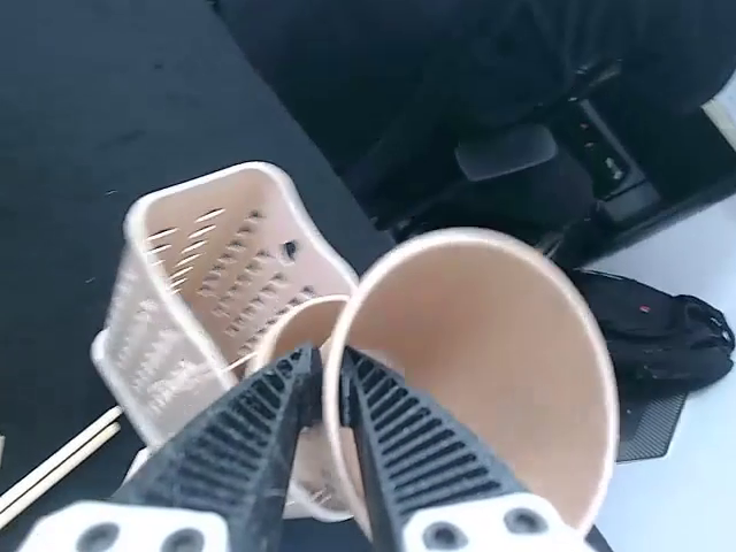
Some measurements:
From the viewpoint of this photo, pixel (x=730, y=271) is 1.175 m away.
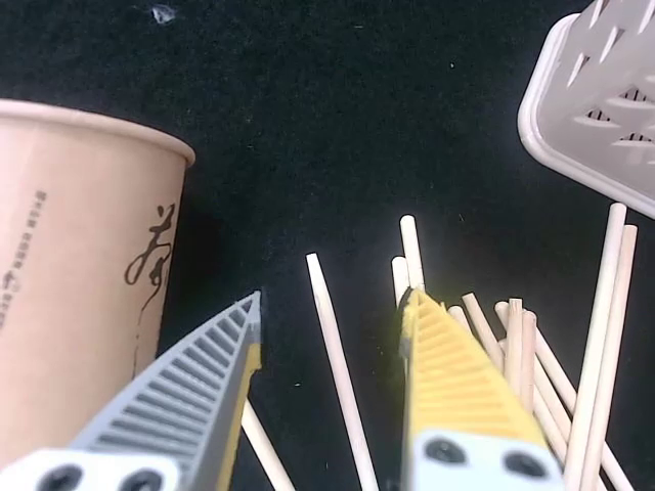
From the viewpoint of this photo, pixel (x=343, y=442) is 0.171 m away.
